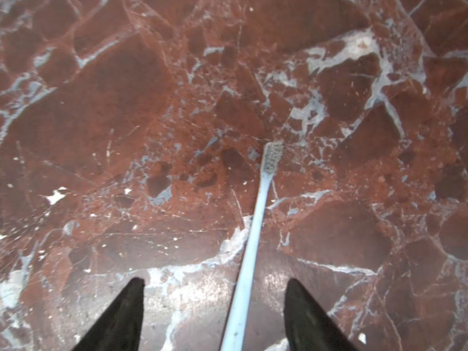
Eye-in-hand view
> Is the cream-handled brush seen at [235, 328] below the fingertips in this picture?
Yes
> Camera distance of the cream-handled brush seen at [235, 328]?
Approx. 166 mm
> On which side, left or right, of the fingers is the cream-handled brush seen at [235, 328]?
Right
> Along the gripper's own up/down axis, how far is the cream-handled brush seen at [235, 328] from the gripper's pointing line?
Down 89 mm
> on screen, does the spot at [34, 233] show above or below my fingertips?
Above
